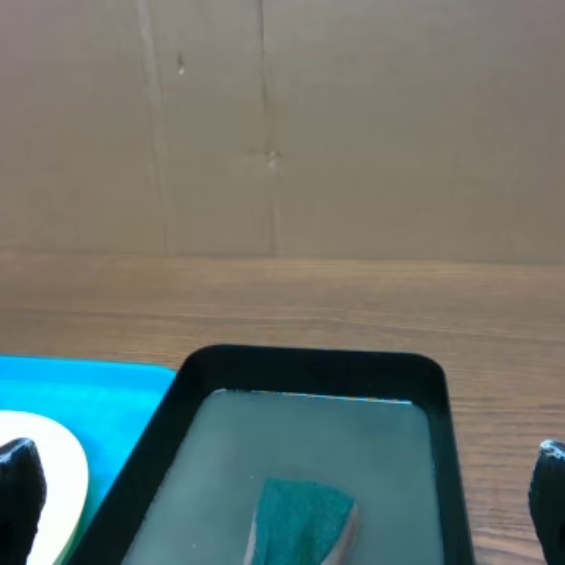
- Along the tool's pointing axis, how far past the tip is the green sponge seen at (305,524)? Use a full sentence.
- The forward distance from the fingertips along the gripper's pointing direction to the green sponge seen at (305,524) is 0.113 m.
- Are the gripper fingertips closer than 0.6 m to the black tray seen at (305,371)? Answer yes or no.
- yes
- So is the green sponge seen at (305,524) left of the fingers, or right of them? Use a full sentence.
- In this image, the green sponge seen at (305,524) sits on the gripper's right.
